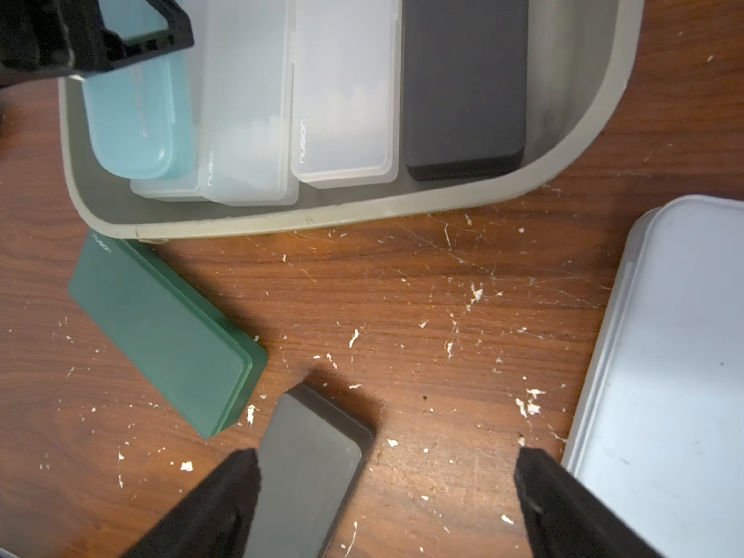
| wrist-cam end effector alignment to the black case @ <465, 38> | Right by 4.9 centimeters, then up by 12.2 centimeters |
| the storage box @ <560, 52> left/right from fingers | Right by 11.1 centimeters |
| wrist frame vert delta from the gripper's centerline to the storage box @ <560, 52> | Up by 11.9 centimeters |
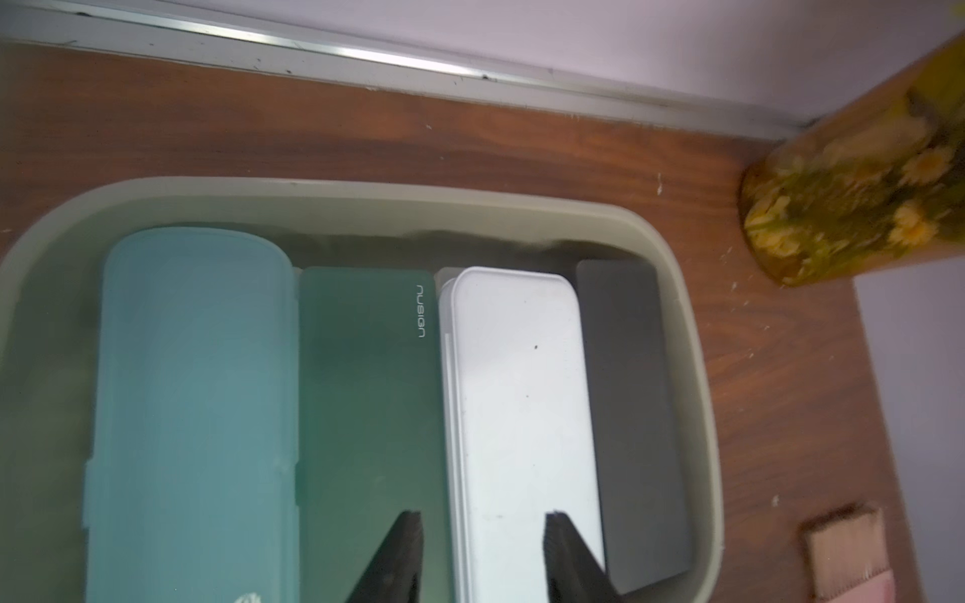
| wrist-cam end effector alignment to the dark grey case @ <648, 538> | Right by 10.8 centimeters, then down by 13.0 centimeters |
| the dark green case @ <370, 396> left/right from fingers | Left by 5.7 centimeters |
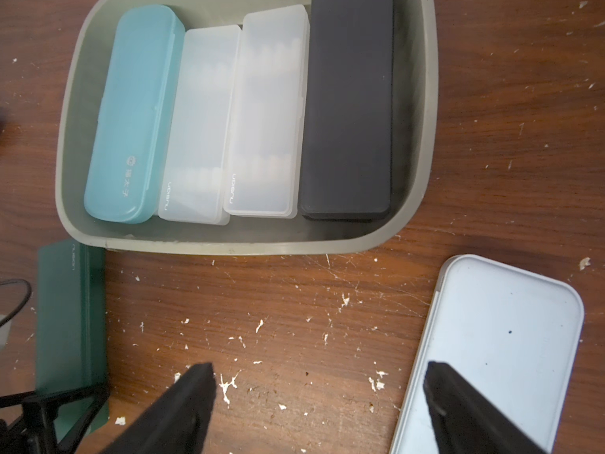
| wrist-cam end effector alignment to the black case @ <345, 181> | Right by 3.0 centimeters, then up by 2.5 centimeters |
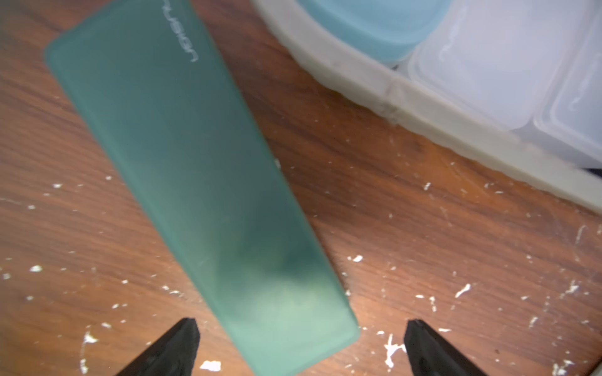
| wrist-cam end effector alignment to the dark green case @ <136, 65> | Left by 7.5 centimeters, then up by 9.5 centimeters |
